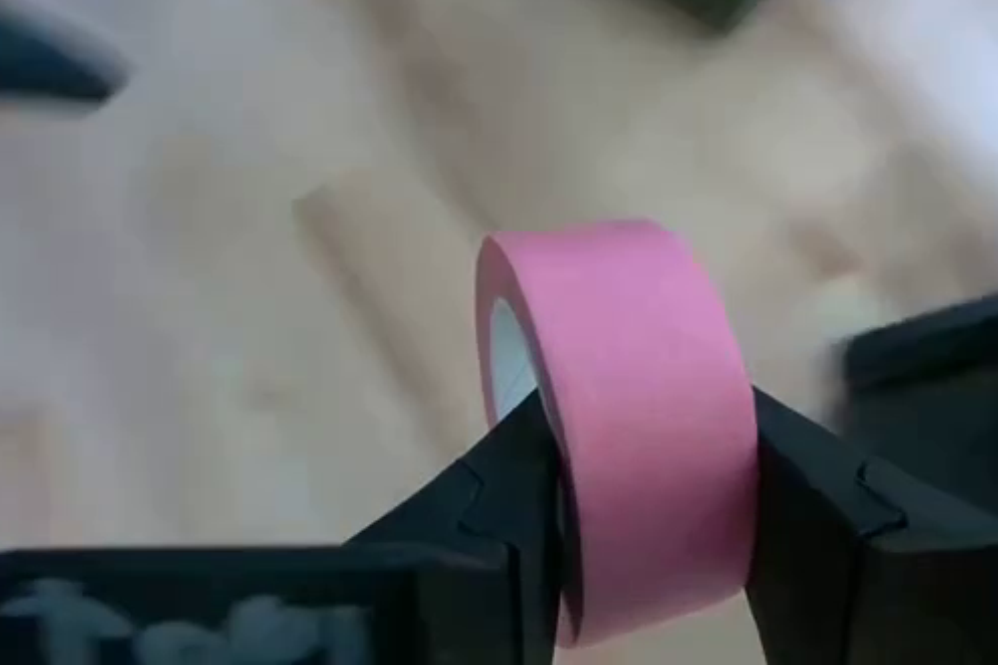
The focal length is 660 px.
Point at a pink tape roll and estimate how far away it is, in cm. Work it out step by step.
Location: (603, 326)
Edges: (566, 231), (685, 611)
Size in the image = √((685 - 566)² + (611 - 231)²) = 398 px
Physical size ≈ 5.4 cm
Depth = focal length · physical size / size in the image = 660 · 5.4 / 398 = 9.0 cm
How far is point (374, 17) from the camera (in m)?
0.213
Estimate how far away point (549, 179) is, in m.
0.200
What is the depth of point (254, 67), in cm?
21.0
